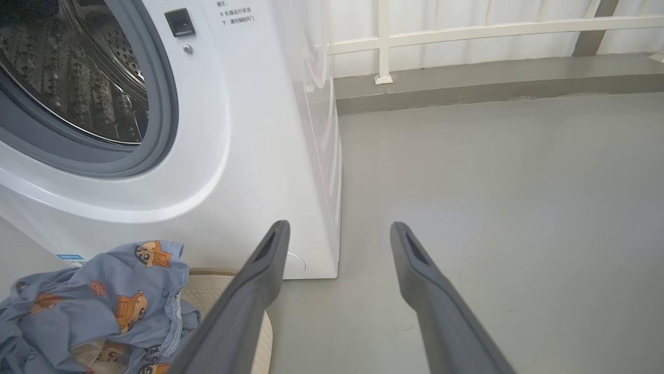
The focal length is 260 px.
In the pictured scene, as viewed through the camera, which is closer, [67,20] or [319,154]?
[319,154]

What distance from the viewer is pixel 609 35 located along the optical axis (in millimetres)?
910

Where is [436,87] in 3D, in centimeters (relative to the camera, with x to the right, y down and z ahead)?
(38.6, -37.1, 93.9)

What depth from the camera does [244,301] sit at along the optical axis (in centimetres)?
6.7

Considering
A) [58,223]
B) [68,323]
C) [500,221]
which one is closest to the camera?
[68,323]

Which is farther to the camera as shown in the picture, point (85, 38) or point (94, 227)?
point (85, 38)

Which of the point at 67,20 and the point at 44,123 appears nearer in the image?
the point at 44,123

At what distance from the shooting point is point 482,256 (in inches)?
19.77

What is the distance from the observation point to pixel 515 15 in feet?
2.889

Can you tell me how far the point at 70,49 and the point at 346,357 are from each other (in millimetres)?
763

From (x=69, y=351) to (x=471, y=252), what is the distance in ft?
1.964

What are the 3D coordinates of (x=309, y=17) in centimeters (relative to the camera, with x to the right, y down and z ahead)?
(-2.9, -22.8, 33.9)

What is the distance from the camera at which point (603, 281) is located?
42.9 centimetres

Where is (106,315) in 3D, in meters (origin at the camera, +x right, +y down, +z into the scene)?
(-0.232, 0.130, 0.255)

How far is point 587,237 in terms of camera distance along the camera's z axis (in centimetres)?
49.6

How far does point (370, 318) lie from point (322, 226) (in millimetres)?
195

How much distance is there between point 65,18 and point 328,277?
0.708 metres

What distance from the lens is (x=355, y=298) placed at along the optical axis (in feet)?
1.557

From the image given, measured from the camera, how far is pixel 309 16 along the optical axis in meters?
0.347

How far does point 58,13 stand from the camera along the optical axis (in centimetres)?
44.0

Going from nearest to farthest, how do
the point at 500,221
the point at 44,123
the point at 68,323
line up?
1. the point at 68,323
2. the point at 44,123
3. the point at 500,221

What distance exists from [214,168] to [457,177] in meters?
0.594

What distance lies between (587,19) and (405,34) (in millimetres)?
631
